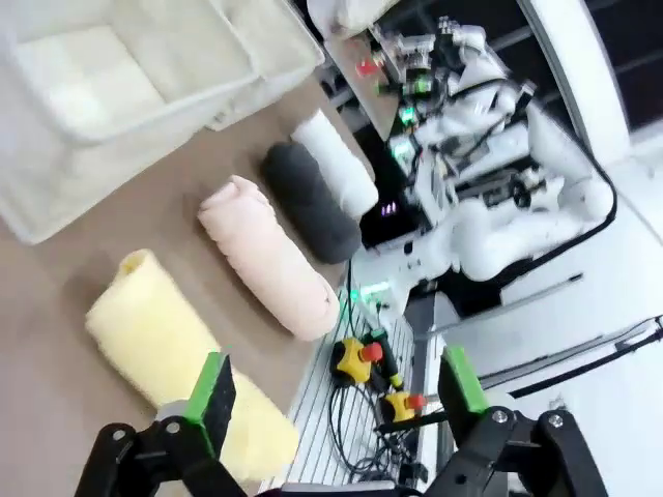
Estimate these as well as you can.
Measured from the camera, the spot at (33, 107) is 6.2 inches away.
Going straight from the spot at (617, 71) to the spot at (38, 54) covers 196.4 inches.
The spot at (271, 22) is at a depth of 24.3 inches.
From where the picture was taken, the spot at (571, 442) is about 3.2 inches away.
The spot at (280, 18) and the spot at (617, 71) differ in depth, and the closer of them is the spot at (280, 18).
